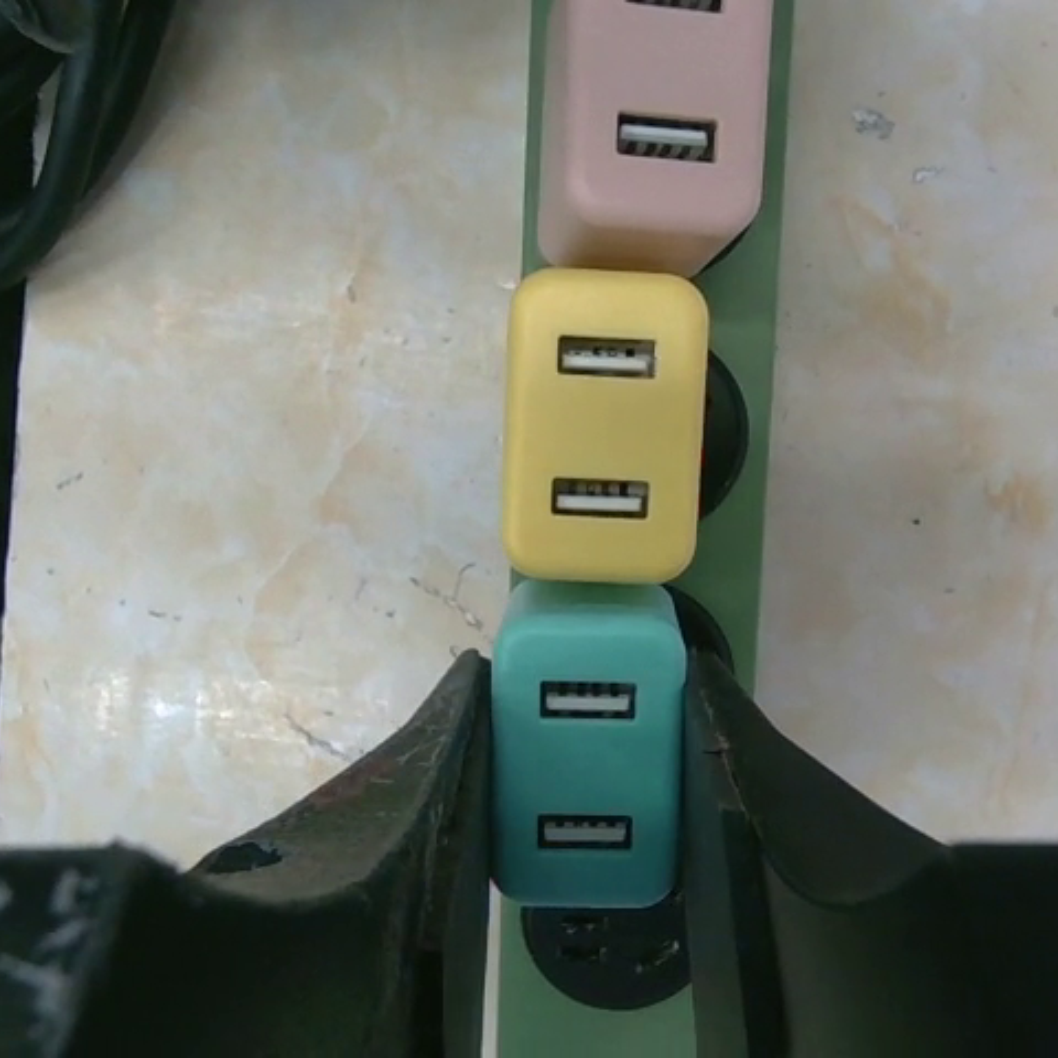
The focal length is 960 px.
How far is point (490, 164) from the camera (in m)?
0.191
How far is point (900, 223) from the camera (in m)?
0.197
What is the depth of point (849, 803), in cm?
8.6
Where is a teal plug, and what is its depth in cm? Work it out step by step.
Position in the image: (589, 644)
Opposite edges: (578, 907), (593, 585)
Size in pixels = √((593 − 578)² + (907 − 585)²) = 322 px
Real size ≈ 4.2 cm
Depth = focal length × real size ÷ size in pixels = 960 × 4.2 ÷ 322 = 12.5 cm
